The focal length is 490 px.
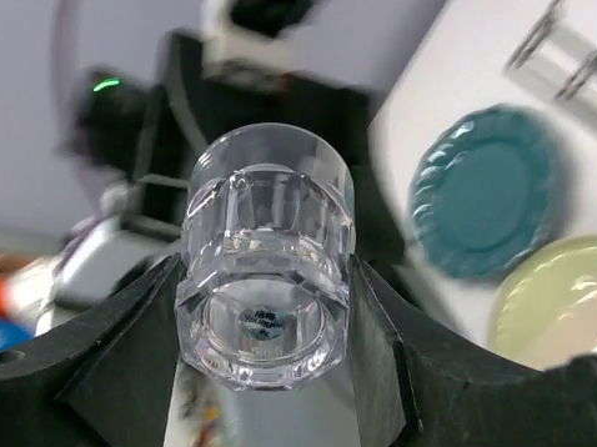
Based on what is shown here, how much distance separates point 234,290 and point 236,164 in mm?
46

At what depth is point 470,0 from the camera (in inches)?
26.64

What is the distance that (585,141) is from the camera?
492mm

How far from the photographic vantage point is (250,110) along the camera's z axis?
0.884 feet

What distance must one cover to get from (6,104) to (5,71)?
0.048 meters

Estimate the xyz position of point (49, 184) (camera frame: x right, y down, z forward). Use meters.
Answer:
(-0.398, -0.063, 0.767)

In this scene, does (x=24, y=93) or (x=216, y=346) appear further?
(x=24, y=93)

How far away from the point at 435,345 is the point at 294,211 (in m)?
0.070

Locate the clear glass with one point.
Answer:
[265,272]

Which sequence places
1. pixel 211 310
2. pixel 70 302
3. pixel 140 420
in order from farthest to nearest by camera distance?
pixel 70 302, pixel 211 310, pixel 140 420

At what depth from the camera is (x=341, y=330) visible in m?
0.135

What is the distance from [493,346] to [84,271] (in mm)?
433

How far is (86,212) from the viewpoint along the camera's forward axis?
81.3 centimetres

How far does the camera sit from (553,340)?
1.543 ft

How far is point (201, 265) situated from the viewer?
13.4cm

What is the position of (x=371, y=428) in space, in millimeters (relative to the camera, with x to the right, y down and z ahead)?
(17, 48, 118)

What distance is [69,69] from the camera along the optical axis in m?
0.668
